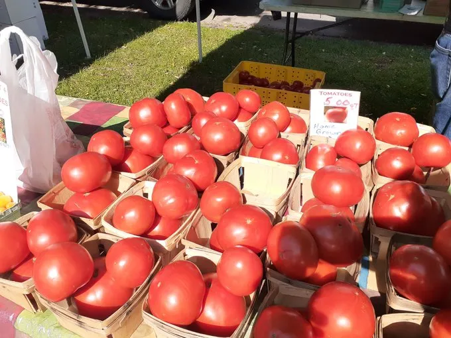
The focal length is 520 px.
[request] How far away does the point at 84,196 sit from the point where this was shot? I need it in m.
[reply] 0.933 metres
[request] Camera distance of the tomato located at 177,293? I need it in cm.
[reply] 72.9 centimetres
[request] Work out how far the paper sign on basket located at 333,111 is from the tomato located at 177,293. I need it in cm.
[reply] 50.4 centimetres
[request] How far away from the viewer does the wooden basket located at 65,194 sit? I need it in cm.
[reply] 98.4 centimetres
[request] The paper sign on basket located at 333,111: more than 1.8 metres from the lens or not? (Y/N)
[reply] N
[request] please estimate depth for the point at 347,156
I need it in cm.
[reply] 98.2 centimetres
